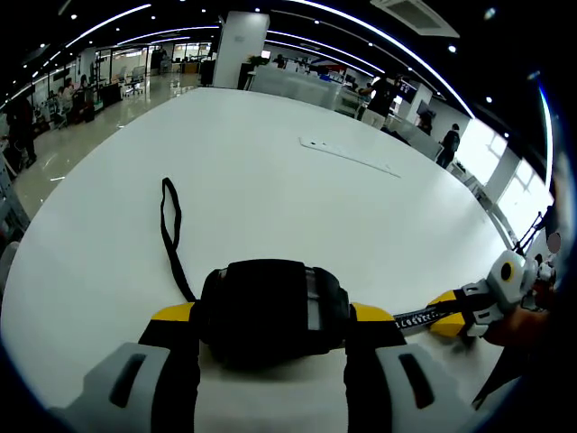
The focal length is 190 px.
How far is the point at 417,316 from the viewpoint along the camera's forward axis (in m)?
0.15

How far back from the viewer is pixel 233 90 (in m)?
0.73

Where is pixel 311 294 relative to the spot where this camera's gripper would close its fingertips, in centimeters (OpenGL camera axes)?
(1.0, 2.6, 3.6)

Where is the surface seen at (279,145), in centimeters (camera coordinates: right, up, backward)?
(0.0, 14.9, -35.8)

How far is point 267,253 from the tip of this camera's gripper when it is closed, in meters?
0.07

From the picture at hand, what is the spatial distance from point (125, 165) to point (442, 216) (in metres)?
0.70

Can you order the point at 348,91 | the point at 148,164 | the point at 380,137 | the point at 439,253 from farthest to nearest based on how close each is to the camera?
the point at 348,91
the point at 380,137
the point at 439,253
the point at 148,164

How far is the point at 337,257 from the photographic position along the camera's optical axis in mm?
199

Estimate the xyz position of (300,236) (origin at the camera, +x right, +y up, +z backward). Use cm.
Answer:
(2.2, -1.8, -20.8)

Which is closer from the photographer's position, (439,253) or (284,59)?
(439,253)

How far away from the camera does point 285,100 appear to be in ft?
2.46

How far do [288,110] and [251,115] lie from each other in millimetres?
215

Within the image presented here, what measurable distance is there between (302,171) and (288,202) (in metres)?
0.09

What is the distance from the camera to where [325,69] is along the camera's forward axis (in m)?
3.89

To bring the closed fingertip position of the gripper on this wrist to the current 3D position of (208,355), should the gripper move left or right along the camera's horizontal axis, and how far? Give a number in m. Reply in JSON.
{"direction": "left", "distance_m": 0.055}

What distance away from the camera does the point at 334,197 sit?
0.912ft

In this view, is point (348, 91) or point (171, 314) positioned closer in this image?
point (171, 314)

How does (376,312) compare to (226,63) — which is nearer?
(376,312)

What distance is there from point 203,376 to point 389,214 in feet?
1.11

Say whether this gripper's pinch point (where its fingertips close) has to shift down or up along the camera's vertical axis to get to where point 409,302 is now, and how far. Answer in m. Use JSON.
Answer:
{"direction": "down", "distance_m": 0.040}

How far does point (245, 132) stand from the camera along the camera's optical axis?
37.3 centimetres

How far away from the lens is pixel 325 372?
0.11 meters

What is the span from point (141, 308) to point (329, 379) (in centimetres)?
16.2

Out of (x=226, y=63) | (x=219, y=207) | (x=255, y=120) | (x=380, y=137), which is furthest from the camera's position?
(x=226, y=63)

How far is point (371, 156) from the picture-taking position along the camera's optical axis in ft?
1.57

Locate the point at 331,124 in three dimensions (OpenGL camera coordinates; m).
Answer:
(0.186, 0.351, -0.612)

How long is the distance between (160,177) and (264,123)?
31.5 centimetres
